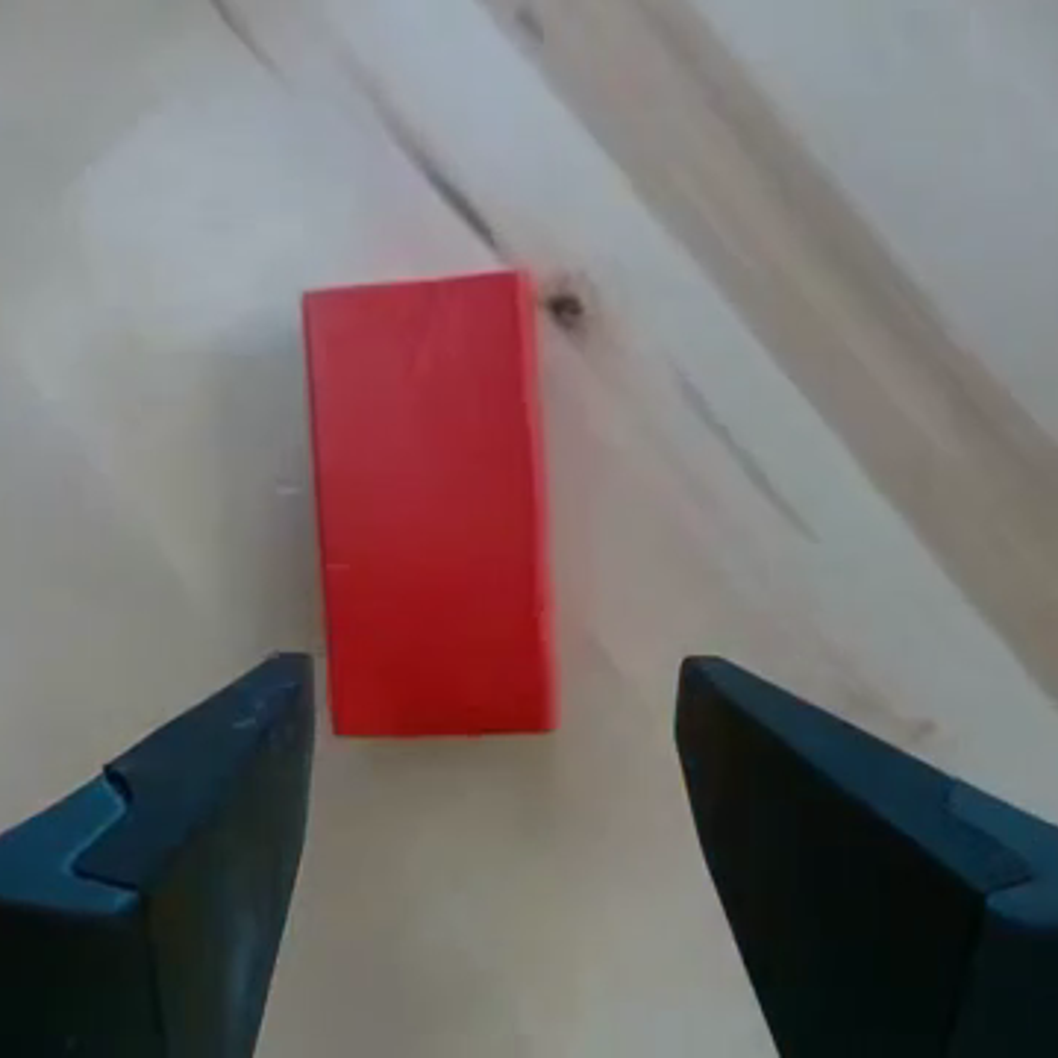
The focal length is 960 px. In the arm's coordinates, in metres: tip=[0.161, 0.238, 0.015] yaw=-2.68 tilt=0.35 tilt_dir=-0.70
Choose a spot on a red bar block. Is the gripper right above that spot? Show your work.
Red bar block: pixel (427, 504)
Spot straight below the gripper: (521, 679)
Gap right in the image ≈ -0.013 m
Gap up in the image ≈ 0.023 m
Image right, in the arm's axes = (cos(yaw), sin(yaw)) = (cos(-2.68), sin(-2.68)) = (-0.895, -0.445)
Image up, in the arm's axes = (-sin(yaw), cos(yaw)) = (0.445, -0.895)
Move = gap right × image right + gap up × image up = -0.013 × (-0.895, -0.445) + 0.023 × (0.445, -0.895) = (0.022, -0.015) m
Goal = tip + move = (0.161, 0.238) + (0.022, -0.015) = (0.183, 0.223) m
Distance to move = √(0.022² + (-0.015)²) = 0.027 m
Lined up (within 0.02 m)? 0.027 ≥ 0.02, so no
